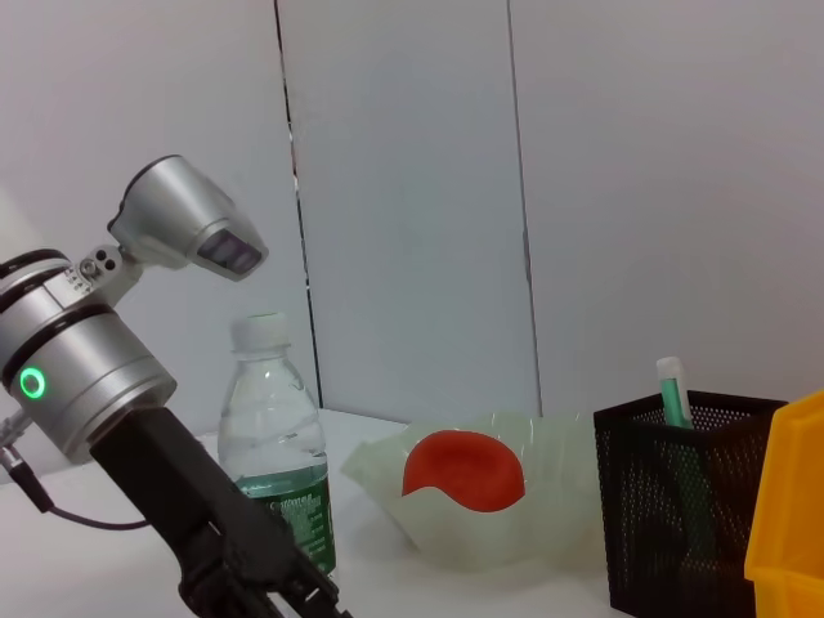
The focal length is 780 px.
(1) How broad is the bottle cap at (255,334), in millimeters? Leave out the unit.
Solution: 20
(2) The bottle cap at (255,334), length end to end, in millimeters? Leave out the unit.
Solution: 31
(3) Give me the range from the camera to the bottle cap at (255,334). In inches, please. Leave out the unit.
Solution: 16.9
